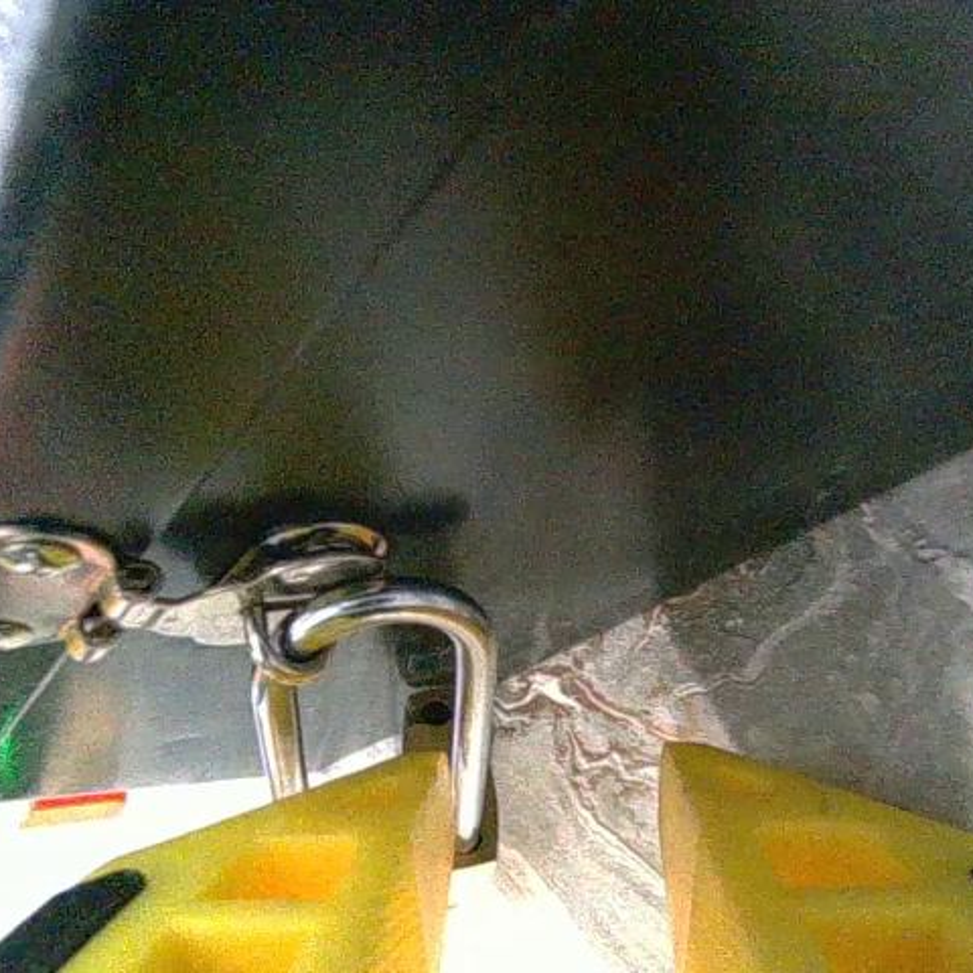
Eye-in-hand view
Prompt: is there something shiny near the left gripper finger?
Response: yes, there's a shiny curved piece right by the left finger.

Prompt: What is the distance that the fingertips are from the spot near (x=3, y=586)?
Response: 0.061 m

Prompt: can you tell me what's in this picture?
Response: two yellow gripper fingers are reaching down near a shiny metal loop with other metal parts hooked on it, with a big dark surface behind and a grey marble-patterned surface on the right.

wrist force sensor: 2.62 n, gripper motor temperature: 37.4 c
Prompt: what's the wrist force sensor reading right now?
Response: the wrist force sensor reads 2.62 n.

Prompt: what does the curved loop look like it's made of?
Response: it looks like it's made of polished metal.

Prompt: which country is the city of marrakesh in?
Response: marrakesh is in morocco.

